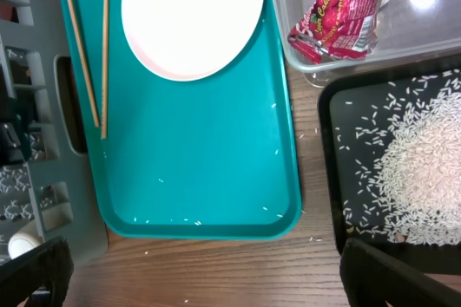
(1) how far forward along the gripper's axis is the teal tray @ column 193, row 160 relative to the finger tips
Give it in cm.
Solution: 26.2cm
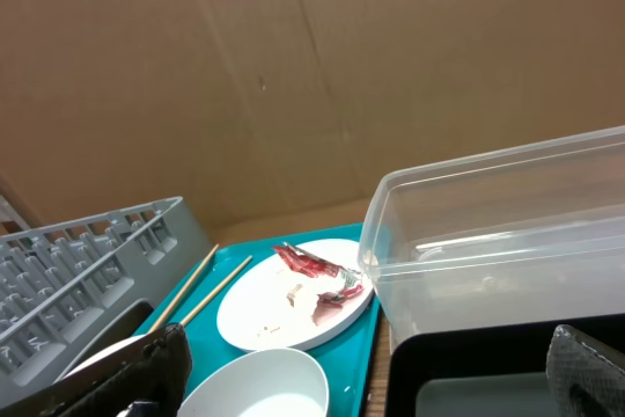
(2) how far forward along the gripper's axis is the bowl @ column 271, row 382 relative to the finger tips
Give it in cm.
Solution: 14.9cm
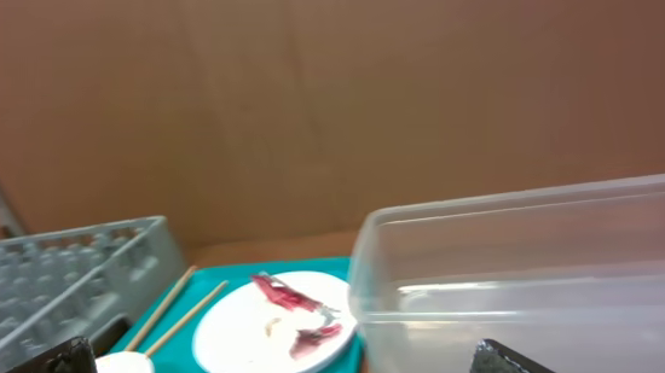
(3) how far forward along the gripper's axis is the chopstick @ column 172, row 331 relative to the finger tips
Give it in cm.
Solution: 31.6cm
